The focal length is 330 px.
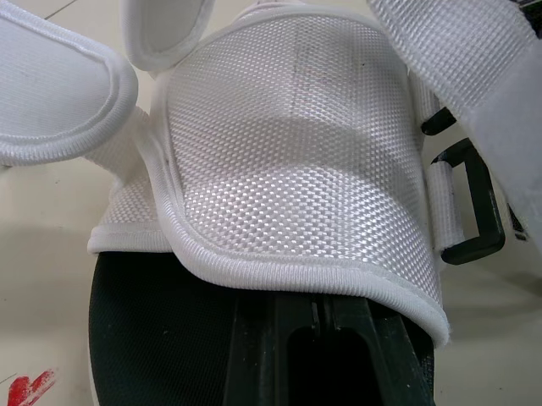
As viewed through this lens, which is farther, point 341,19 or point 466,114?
point 341,19

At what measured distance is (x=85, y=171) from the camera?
149mm

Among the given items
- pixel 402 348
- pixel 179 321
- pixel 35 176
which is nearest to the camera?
pixel 402 348

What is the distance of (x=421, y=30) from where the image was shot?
0.072 metres

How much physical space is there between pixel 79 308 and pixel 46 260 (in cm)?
2.6

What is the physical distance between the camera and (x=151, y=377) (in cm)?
8.6

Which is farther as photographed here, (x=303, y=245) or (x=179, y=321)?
(x=179, y=321)

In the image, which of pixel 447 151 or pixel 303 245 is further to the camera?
pixel 447 151

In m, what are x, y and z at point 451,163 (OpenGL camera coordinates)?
(0.052, 0.011, -0.096)

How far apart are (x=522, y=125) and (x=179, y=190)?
0.077m

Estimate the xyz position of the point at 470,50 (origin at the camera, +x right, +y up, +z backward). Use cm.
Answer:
(4.3, 3.3, -7.2)

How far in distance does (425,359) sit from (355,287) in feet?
0.127

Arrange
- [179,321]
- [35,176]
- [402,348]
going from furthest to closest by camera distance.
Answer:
[35,176] > [179,321] > [402,348]

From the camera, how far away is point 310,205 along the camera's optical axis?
0.233 feet

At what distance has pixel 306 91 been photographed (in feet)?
0.295

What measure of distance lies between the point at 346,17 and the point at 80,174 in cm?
12.6

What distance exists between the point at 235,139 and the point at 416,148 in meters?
0.053

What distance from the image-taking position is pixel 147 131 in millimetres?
90

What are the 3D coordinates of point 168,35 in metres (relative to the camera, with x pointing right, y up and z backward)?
(-0.031, 0.049, -0.098)

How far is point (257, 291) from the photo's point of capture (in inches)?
2.55

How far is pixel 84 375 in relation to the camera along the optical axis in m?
0.094

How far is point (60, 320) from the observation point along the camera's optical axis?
0.104 metres

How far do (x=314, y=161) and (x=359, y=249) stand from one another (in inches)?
0.86
